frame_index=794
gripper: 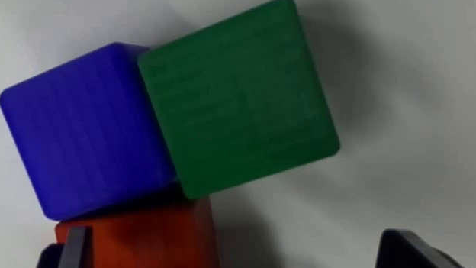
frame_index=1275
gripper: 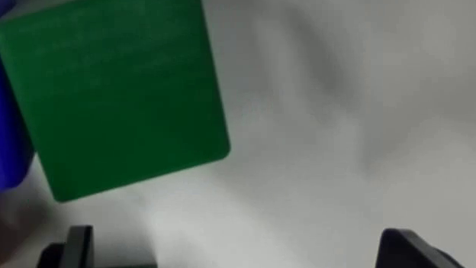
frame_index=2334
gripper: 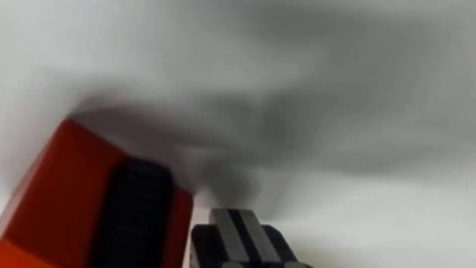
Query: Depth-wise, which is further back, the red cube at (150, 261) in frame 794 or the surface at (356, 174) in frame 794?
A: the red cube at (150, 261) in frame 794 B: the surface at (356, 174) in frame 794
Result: B
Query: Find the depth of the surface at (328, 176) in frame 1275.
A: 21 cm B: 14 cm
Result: A
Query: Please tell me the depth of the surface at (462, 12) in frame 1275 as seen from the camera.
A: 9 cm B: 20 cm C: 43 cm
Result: B
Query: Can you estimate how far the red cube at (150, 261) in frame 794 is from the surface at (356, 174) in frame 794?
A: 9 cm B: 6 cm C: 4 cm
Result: A
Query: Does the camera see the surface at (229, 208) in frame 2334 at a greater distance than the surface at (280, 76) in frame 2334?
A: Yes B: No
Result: A
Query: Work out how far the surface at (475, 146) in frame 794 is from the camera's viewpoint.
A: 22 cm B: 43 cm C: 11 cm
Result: A
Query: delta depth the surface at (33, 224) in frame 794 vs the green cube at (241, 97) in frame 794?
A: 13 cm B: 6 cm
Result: B
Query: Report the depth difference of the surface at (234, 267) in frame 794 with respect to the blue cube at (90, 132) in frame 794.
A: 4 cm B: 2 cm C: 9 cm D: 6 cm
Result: D
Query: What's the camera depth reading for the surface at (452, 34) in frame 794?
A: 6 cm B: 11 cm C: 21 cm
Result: C
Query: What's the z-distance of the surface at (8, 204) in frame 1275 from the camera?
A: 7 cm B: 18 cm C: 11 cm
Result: B
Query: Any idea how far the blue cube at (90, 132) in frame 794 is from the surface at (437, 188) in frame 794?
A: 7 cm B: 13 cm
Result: B
